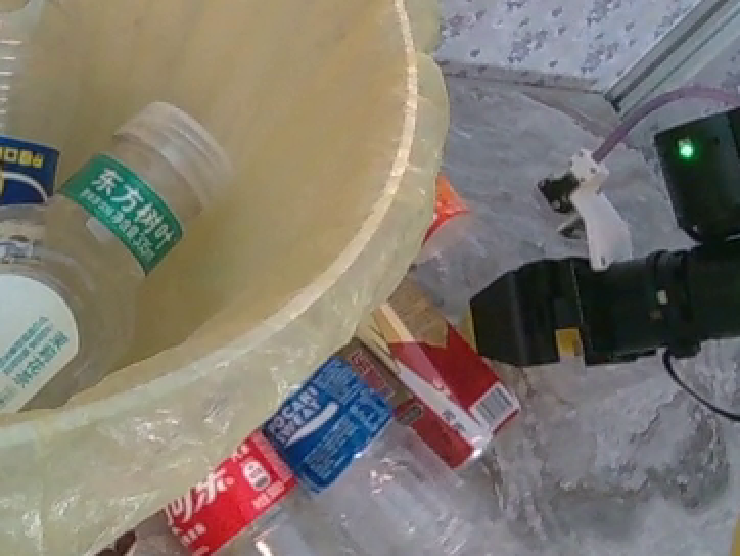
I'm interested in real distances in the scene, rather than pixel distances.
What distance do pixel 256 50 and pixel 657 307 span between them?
0.307 metres

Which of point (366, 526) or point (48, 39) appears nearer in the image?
point (48, 39)

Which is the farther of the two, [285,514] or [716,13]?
[716,13]

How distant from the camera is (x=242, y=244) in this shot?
0.851 feet

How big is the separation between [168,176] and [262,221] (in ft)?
0.115

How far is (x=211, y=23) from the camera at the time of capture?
0.278 metres

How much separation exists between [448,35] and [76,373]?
59.2cm

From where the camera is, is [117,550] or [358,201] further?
[117,550]

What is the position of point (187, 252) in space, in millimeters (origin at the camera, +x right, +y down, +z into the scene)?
(-65, -9, 282)

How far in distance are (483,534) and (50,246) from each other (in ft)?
1.192

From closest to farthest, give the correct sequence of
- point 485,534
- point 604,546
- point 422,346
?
point 422,346 → point 485,534 → point 604,546

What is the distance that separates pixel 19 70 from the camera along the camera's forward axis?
0.276 m

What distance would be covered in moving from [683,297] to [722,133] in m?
0.094

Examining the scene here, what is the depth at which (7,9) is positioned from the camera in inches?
10.71

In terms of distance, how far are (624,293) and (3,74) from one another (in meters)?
0.362

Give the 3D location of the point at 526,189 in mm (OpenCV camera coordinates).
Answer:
(141, -81, 732)

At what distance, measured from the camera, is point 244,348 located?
0.133 metres

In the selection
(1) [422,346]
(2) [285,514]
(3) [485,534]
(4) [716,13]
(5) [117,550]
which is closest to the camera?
(5) [117,550]

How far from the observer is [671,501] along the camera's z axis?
612 millimetres

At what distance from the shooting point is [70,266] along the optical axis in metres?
0.233

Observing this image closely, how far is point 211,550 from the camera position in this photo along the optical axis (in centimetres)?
39.3

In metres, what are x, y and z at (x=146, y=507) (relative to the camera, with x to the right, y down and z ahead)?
(-0.036, 0.037, 0.129)

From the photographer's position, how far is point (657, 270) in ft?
1.562
